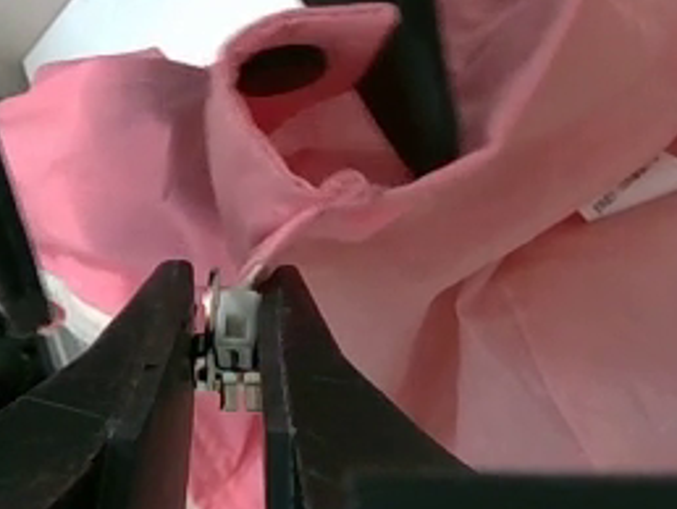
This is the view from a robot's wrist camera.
Seen from the camera, of pixel x=266, y=148 and pixel x=473, y=142 the further one is pixel x=473, y=142.
In the depth comparison of pixel x=122, y=447 and pixel x=108, y=184, the closer one is pixel x=122, y=447.
Pixel x=670, y=379 sits 26.9 centimetres from the camera.
Pixel x=166, y=208 sits 19.1 centimetres from the camera.
The camera is separated from pixel x=350, y=106 by 17.7 centimetres.
Going straight from pixel x=350, y=106 to pixel x=670, y=379 covers 13.5 centimetres.
In the real scene, pixel x=473, y=142 and pixel x=266, y=148 are separated by 4.7 centimetres, point to point.
